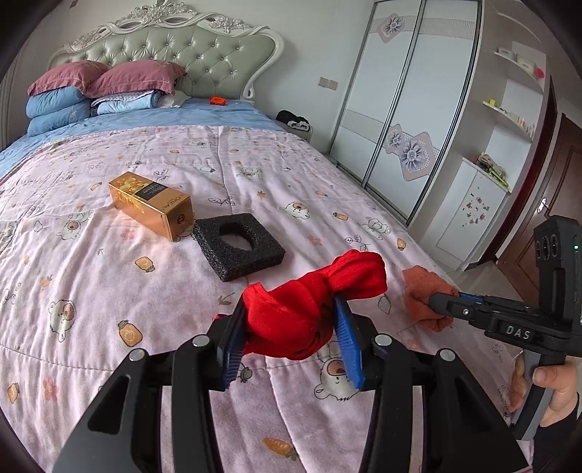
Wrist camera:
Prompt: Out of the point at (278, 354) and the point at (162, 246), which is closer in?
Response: The point at (278, 354)

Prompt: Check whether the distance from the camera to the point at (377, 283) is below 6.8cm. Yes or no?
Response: No

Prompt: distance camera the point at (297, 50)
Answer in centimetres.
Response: 138.5cm

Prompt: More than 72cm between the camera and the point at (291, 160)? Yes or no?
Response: No

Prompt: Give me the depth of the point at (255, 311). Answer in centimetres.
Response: 9.3cm

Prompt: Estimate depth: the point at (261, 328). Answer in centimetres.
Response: 9.1cm

